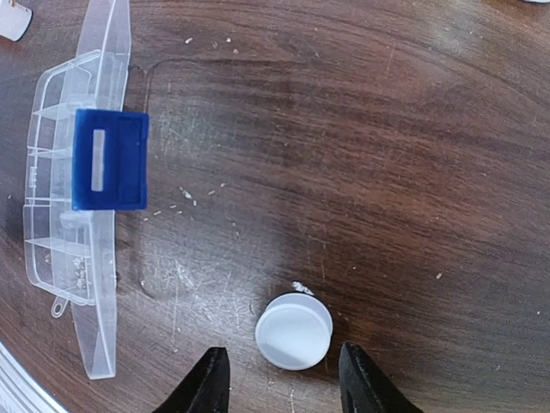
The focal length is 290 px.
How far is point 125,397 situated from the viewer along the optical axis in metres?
0.133

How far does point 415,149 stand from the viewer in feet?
0.335

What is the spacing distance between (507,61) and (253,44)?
0.116m

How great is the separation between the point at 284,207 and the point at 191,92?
67 millimetres

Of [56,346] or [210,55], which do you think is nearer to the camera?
[210,55]

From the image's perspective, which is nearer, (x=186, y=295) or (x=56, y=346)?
(x=186, y=295)

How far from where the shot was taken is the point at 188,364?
12.3 cm

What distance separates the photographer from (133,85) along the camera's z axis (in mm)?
128

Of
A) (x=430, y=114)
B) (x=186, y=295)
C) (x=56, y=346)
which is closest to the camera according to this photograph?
(x=430, y=114)

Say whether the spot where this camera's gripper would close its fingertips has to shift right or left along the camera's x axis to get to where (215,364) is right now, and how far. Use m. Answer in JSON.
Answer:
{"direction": "left", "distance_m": 0.022}

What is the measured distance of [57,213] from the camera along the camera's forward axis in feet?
0.460

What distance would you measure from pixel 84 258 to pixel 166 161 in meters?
0.075

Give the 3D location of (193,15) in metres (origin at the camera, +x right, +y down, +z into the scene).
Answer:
(-0.043, -0.095, 0.121)

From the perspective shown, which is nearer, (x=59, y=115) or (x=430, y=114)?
(x=430, y=114)

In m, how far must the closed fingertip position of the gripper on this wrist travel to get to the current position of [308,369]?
0.026

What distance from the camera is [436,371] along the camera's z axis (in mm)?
99

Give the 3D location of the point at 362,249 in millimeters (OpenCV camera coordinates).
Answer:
(31, 17, 106)

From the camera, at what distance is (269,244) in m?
0.114

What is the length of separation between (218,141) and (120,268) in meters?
0.081

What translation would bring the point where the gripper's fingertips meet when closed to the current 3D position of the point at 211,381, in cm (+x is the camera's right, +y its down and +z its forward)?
(-2.2, -0.1, -1.7)

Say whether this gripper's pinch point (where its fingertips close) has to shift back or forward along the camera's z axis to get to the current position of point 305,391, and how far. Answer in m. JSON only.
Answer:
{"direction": "forward", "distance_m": 0.019}

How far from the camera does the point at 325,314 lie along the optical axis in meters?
0.104

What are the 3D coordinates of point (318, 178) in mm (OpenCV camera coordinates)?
(15, -10, 110)

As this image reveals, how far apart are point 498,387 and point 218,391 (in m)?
0.126

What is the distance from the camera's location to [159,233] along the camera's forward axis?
124 millimetres

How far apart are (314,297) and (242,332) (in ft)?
0.117

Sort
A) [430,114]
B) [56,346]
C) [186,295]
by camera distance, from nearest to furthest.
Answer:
[430,114]
[186,295]
[56,346]
